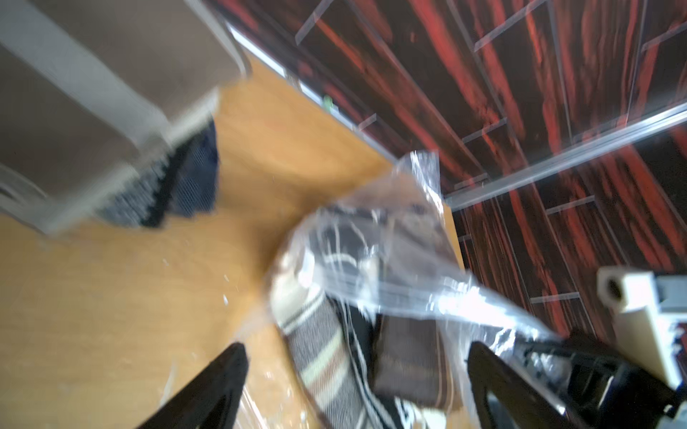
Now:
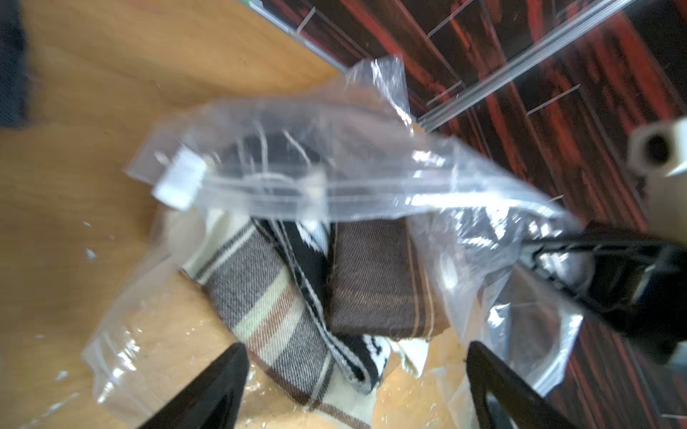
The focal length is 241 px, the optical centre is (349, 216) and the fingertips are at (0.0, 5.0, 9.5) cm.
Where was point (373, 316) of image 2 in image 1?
[407, 383]
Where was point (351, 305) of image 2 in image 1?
[391, 370]
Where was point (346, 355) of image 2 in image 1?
[380, 414]
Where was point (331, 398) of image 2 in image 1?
out of view
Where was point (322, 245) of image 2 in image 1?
[371, 316]
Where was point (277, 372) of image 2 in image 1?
[326, 417]
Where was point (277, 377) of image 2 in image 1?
[326, 421]
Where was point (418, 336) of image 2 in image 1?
[439, 408]
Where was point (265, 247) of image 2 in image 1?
[329, 310]
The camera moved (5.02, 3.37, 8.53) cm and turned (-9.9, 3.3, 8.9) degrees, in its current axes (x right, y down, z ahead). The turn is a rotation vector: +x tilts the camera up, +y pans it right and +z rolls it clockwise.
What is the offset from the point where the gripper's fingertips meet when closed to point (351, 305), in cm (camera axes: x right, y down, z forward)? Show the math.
Match in image 1: (391, 370)
Lens distortion: small
With the camera's turn undone = (391, 370) rotated by (9.9, -3.3, -8.9) degrees = (392, 309)
Parallax in x = 392 - 351 = 41 px
Pixels from centre = 392 - 349 = 43 px
Depth = (focal length * move right - pixels from centre * move ahead) / parallax = (241 * 5.02 - 43 * 8.53) / 41 = (1209.82 - 366.79) / 41 = 843.03 / 41 = 20.6 cm
Right of the camera ~ 0.1 cm
Down from the camera ~ 7.1 cm
From the fingertips = (right, down, depth) - fingertips = (0.1, 7.1, 20.6) - (0.0, 5.0, 9.5) = (0.1, 2.1, 11.1) cm
Would the fingertips close on that exact spot? no
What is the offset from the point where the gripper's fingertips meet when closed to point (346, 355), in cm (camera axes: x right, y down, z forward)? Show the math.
Match in image 1: (380, 414)
Lens distortion: small
With the camera's turn undone = (380, 414) rotated by (9.9, -3.3, -8.9) degrees = (387, 346)
Parallax in x = 387 - 346 = 41 px
Pixels from centre = 387 - 349 = 38 px
Depth = (focal length * move right - pixels from centre * move ahead) / parallax = (241 * 5.02 - 38 * 8.53) / 41 = (1209.82 - 324.14) / 41 = 885.68 / 41 = 21.6 cm
Right of the camera ~ -0.3 cm
Down from the camera ~ 11.8 cm
From the fingertips = (right, down, depth) - fingertips = (-0.3, 11.8, 21.6) - (0.0, 5.0, 9.5) = (-0.3, 6.8, 12.1) cm
Would the fingertips close on that exact spot? no
